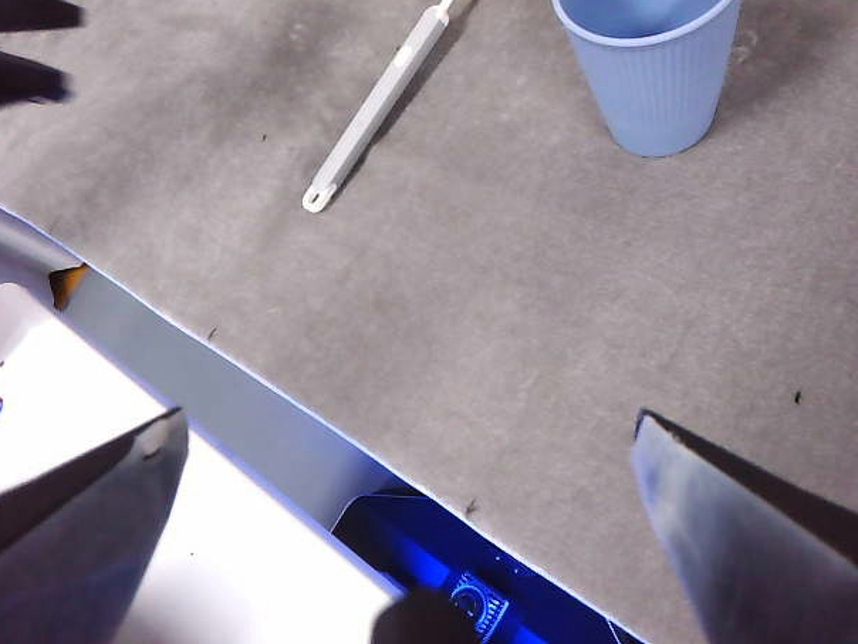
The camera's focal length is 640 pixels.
In the tool frame, the cup at [652, 54] is offset from the fingertips by 0.102 metres right, 0.071 metres up and 0.177 metres forward.
